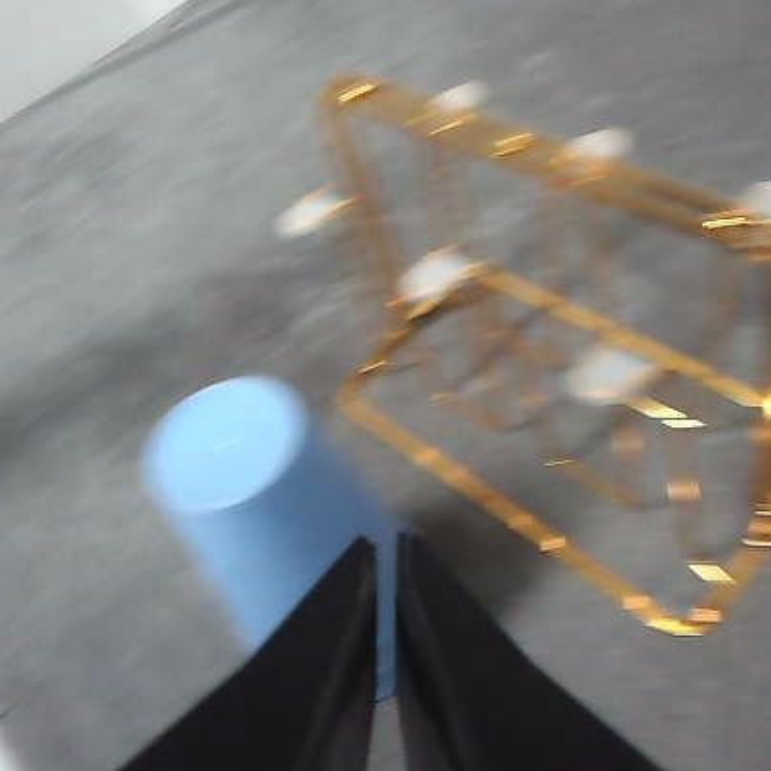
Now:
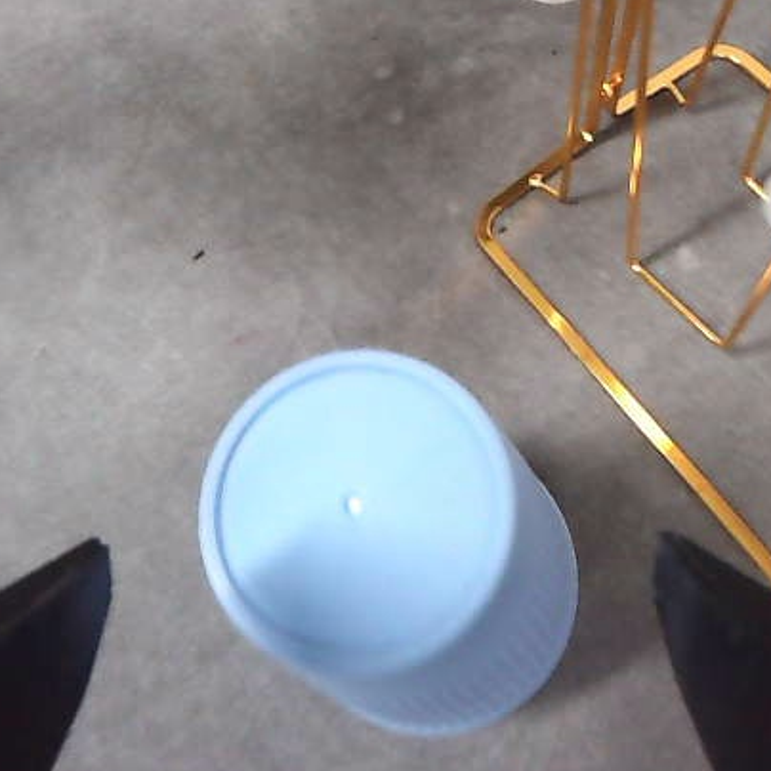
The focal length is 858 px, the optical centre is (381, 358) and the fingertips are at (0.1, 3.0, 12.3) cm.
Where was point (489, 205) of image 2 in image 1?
[344, 383]
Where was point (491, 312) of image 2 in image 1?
[352, 447]
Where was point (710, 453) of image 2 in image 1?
[511, 490]
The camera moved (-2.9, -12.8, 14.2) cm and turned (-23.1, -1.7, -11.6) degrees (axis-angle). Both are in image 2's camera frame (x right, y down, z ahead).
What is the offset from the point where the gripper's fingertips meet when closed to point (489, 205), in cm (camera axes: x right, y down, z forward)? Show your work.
Same point in image 1: (344, 383)
Lens distortion: small
With the camera's turn undone = (344, 383) rotated by (23.1, 1.7, 11.6) degrees = (400, 18)
Disparity in y = 18 − 205 = -187 px
Pixels from centre = 18 − 358 = -340 px
Depth = (focal length × move down − pixels from centre × move ahead) / disparity = (858 × (-12.8) − (-340) × 14.2) / (-187) = (-10982.4 − (-4828)) / (-187) = -6154.4 / (-187) = 32.9 cm
Right of the camera = (x − centre x) × depth / focal length = (489 − 381) × 32.9 / 858 = 4.1 cm
Down from the camera = (y − centre y) × depth / focal length = (205 − 358) × 32.9 / 858 = -5.9 cm
Offset = (right, down, depth) − fingertips = (4.1, -5.9, 32.9) − (0.1, 3.0, 12.3) = (4.0, -8.9, 20.6) cm
Between the fingers? no
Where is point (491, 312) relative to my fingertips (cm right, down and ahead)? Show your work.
Same point in image 1: (352, 447)
Lens distortion: small
With the camera's turn undone = (352, 447) rotated by (23.1, 1.7, 11.6) degrees = (395, 90)
Disparity in y = 90 − 312 = -222 px
Pixels from centre = 90 − 358 = -268 px
Depth = (focal length × move down − pixels from centre × move ahead) / disparity = (858 × (-12.8) − (-268) × 14.2) / (-222) = (-10982.4 − (-3805.6)) / (-222) = -7176.8 / (-222) = 32.3 cm
Right of the camera = (x − centre x) × depth / focal length = (491 − 381) × 32.3 / 858 = 4.1 cm
Down from the camera = (y − centre y) × depth / focal length = (312 − 358) × 32.3 / 858 = -1.7 cm
Offset = (right, down, depth) − fingertips = (4.1, -1.7, 32.3) − (0.1, 3.0, 12.3) = (4.0, -4.7, 20.0) cm
Between the fingers? no
